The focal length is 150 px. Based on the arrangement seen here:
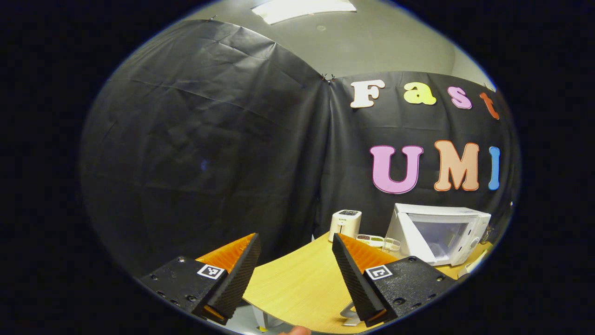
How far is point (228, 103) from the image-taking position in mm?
476

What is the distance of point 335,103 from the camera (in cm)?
102.1

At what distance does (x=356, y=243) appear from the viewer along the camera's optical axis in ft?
0.364

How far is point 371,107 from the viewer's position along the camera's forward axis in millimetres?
826

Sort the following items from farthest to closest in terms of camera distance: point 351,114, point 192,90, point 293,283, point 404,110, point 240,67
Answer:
1. point 351,114
2. point 404,110
3. point 240,67
4. point 192,90
5. point 293,283

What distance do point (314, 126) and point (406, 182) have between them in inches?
25.97

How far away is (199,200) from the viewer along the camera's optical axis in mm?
411

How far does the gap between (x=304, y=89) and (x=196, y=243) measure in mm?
1069

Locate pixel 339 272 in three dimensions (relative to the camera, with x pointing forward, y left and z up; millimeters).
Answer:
(349, -134, -368)

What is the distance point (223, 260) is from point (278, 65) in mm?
937

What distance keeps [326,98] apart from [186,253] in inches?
52.95

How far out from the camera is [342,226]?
61.3 cm

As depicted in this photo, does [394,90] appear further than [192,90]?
Yes

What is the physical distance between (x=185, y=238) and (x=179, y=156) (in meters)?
0.316

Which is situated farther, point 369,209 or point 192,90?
point 369,209

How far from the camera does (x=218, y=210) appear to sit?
1.510ft

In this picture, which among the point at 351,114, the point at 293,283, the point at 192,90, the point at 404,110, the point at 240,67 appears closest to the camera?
the point at 293,283

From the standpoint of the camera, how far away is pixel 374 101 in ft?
2.674

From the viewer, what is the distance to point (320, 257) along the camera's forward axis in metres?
0.463

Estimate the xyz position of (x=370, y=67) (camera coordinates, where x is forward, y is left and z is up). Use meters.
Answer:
(0.875, -0.641, 1.011)

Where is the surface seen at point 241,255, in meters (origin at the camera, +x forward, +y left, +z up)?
(0.091, 0.042, -0.075)

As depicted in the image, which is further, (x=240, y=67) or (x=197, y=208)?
(x=240, y=67)

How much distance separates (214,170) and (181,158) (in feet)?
0.417
